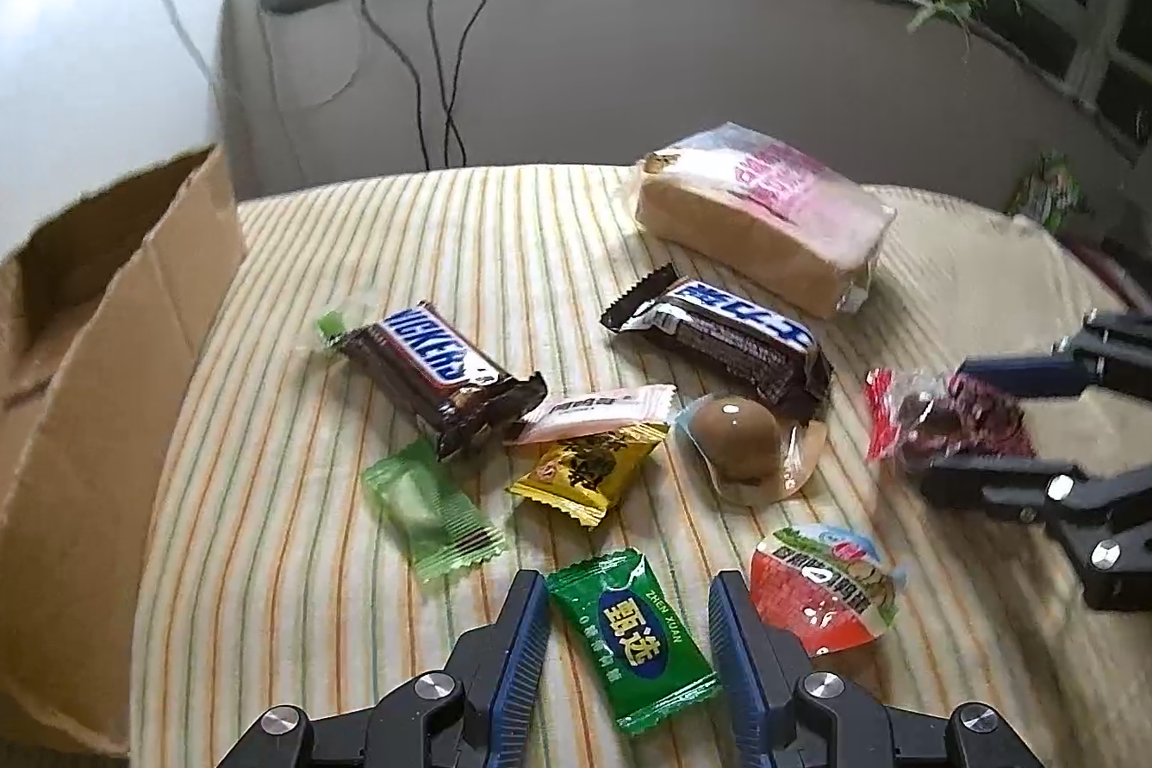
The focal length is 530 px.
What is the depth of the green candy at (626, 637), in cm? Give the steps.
Physical size ~ 2.1 cm
Endpoints: (591, 655), (675, 613)
Size in pixels = sqrt((675 - 591)**2 + (655 - 613)**2) = 94 px
Depth = focal length * physical size / size in pixels = 530 * 2.1 / 94 = 11.8 cm
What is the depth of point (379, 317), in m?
0.18
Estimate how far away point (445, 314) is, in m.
0.19
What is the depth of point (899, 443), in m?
0.16
